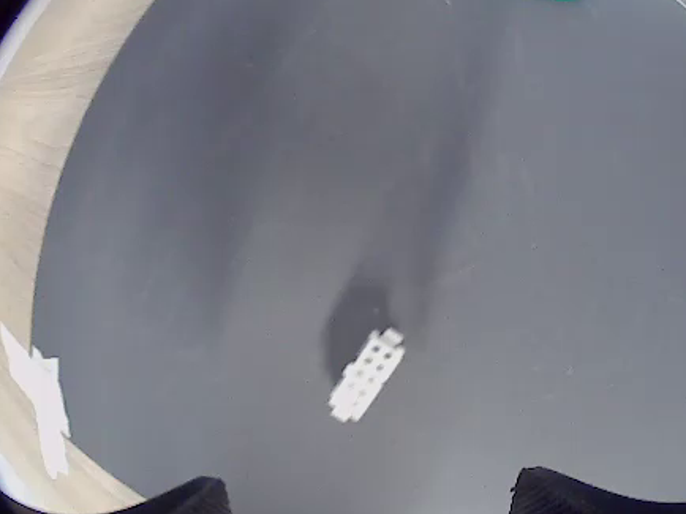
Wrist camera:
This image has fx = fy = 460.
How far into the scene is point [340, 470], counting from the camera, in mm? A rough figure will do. 140 millimetres
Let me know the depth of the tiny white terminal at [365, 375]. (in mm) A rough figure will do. 124 millimetres
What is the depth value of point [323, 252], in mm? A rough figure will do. 150 millimetres
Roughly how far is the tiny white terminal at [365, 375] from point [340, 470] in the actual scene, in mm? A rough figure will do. 45 millimetres
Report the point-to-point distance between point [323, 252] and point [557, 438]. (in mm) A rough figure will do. 109 millimetres
